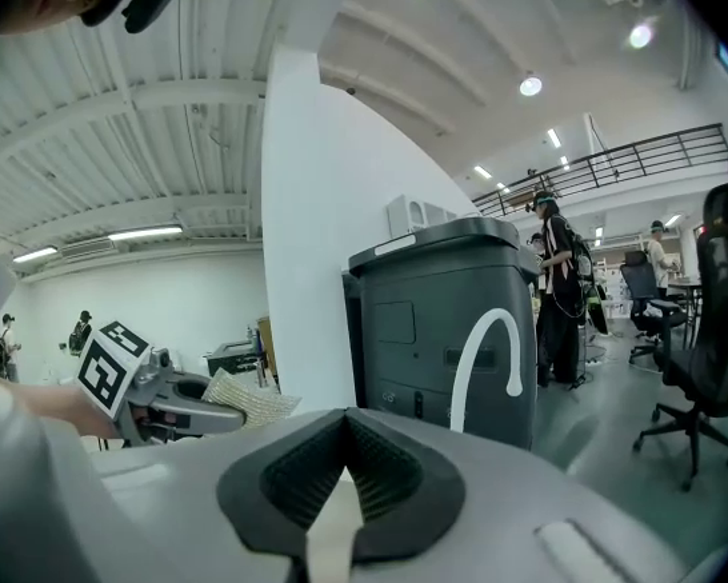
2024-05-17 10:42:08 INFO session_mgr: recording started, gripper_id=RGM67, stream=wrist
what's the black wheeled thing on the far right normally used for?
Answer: sitting on
What is the distance between the camera and point (366, 194)?
Answer: 1.86 m
point (511, 392) vs point (164, 282), which is further away
Answer: Point (164, 282)
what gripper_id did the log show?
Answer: RGM67
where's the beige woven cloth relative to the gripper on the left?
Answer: The cloth is held in the jaws of the left gripper.
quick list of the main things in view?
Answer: grippers, woven cloth, white arched tube, dark bin-like box, office chairs, people, railing
